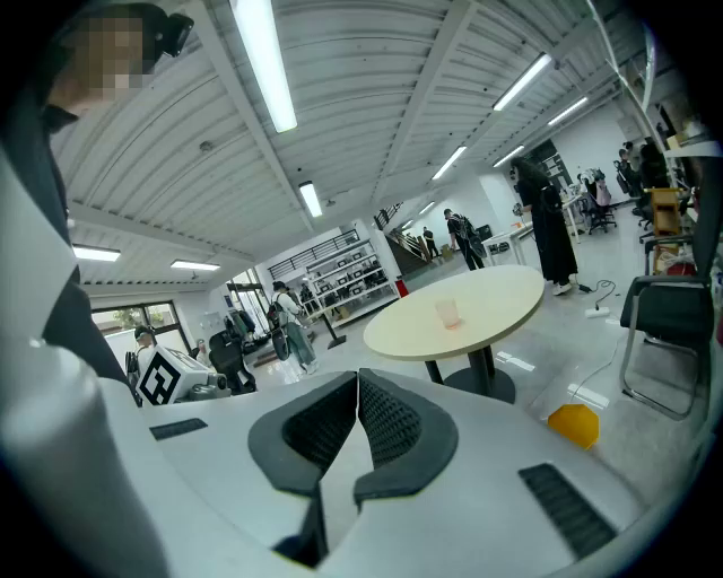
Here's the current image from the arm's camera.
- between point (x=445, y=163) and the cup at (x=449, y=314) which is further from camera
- point (x=445, y=163)
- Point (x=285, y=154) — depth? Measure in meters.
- 1.834 meters
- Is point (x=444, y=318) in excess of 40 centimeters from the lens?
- yep
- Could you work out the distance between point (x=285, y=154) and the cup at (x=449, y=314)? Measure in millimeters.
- 2573 millimeters
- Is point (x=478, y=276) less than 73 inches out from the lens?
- yep
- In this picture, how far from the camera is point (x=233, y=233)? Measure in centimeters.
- 294.2 centimeters
